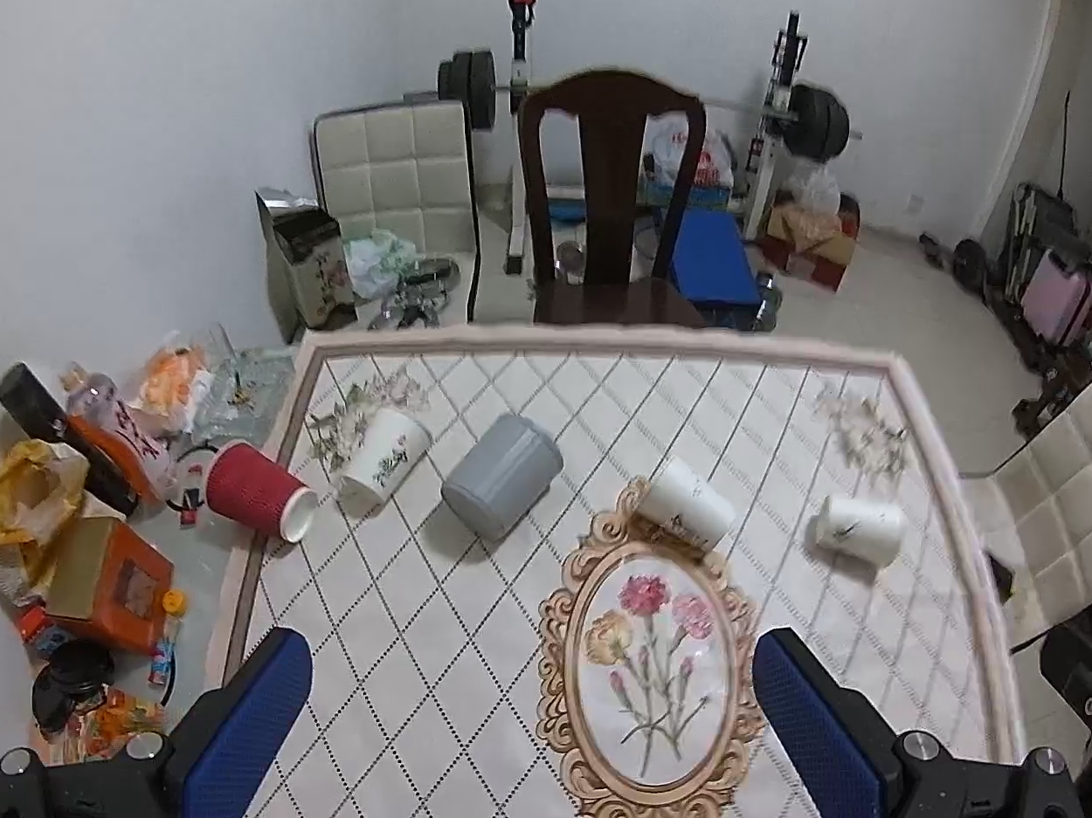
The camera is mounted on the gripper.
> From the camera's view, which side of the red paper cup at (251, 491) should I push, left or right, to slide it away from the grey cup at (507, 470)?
Right
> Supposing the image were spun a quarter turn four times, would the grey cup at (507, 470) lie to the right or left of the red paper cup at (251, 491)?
Right
